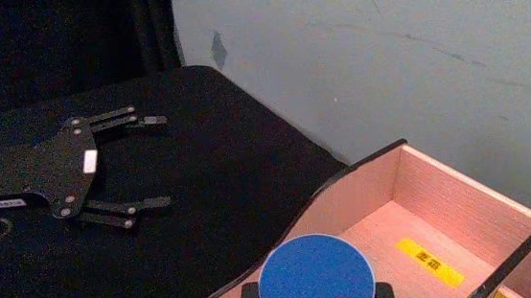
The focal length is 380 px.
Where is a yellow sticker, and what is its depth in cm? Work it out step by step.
Location: (441, 270)
Opposite edges: (401, 240), (459, 283)
Size in the image = √((459 - 401)² + (283 - 240)²) = 72 px
True size ≈ 4.8 cm
Distance from the camera = focal length · true size / size in the image = 380 · 4.8 / 72 = 25.3 cm
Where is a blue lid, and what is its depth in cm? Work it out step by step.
Location: (315, 280)
Opposite edges: (259, 287), (374, 287)
Size in the image = 374 - 259 = 115 px
True size ≈ 4.5 cm
Distance from the camera = focal length · true size / size in the image = 380 · 4.5 / 115 = 14.9 cm
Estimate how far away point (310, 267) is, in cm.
15.2
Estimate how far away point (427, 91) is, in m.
0.35
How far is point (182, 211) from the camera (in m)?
0.43
